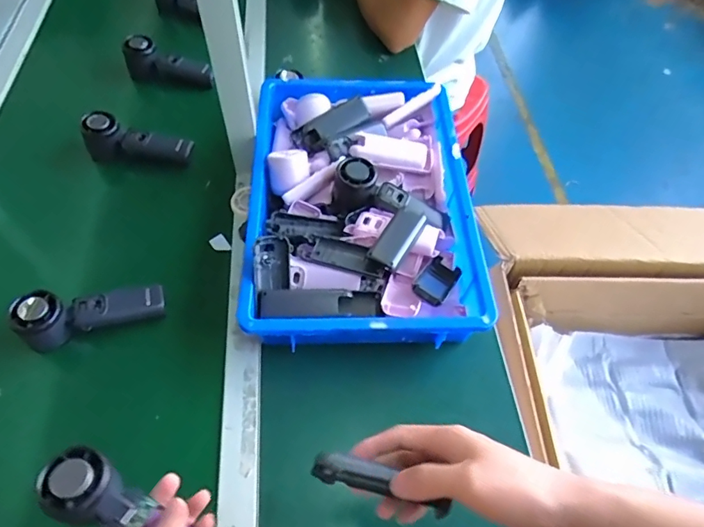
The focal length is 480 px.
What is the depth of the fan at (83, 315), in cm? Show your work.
Opposite edges: (9, 323), (164, 315)
Real span ≈ 18.8 cm
Apparent span = sqrt((164 - 9)^2 + (323 - 315)^2) = 155 px
Depth = focal length * real span / apparent span = 480 * 18.8 / 155 = 58.2 cm
